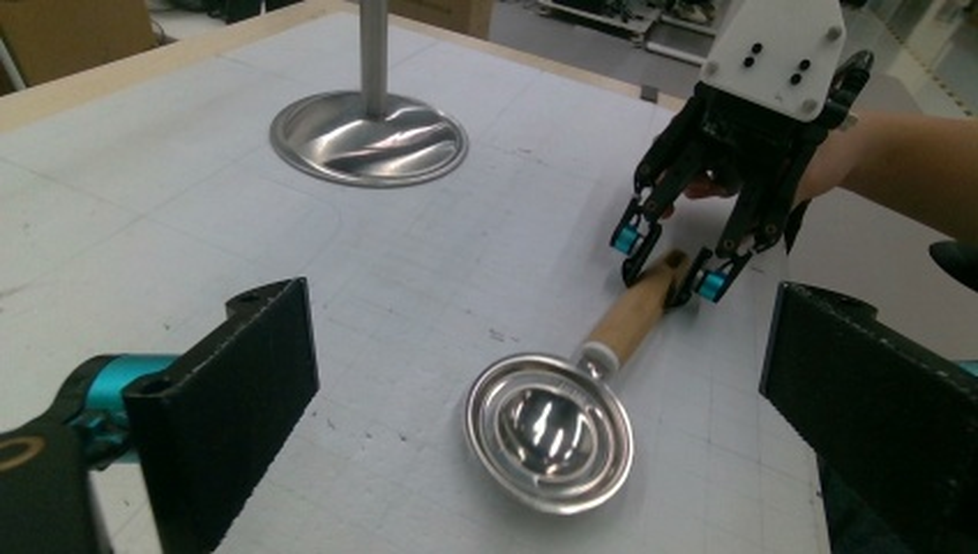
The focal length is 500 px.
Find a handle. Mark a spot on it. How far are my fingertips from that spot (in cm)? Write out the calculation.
Where the fingertips would meet: at (532, 310), depth ≈ 11.4 cm
Handle: at (612, 340), depth ≈ 24.8 cm
Ahead = object depth - fingertip depth = 24.8 - 11.4 = 13.4 cm
Right of the fingertips ≈ 5.1 cm
Down from the fingertips ≈ 2.4 cm
Distance = √(ahead² + right² + down²) = √(13.4² + 5.1² + 2.4²) = 14.5 cm
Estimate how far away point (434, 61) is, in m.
0.520
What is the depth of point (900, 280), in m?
1.421
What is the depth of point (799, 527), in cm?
21.0
